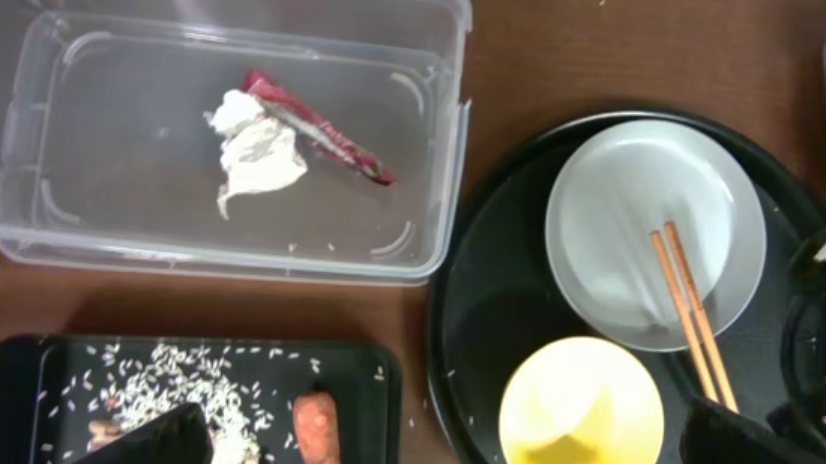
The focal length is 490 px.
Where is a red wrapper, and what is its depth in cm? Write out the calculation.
Location: (287, 108)
Opposite edges: (246, 78), (390, 183)
Size in the image = √((390 − 246)² + (183 − 78)²) = 178 px
Actual size ≈ 13.1 cm
Distance = focal length × actual size ÷ size in the image = 490 × 13.1 ÷ 178 = 36.1 cm
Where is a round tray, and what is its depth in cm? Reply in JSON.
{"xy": [500, 313], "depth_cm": 39.0}
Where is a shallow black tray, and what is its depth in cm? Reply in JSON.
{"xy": [33, 364], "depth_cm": 33.9}
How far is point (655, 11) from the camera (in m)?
0.438
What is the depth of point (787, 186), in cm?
41.2
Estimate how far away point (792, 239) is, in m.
0.425
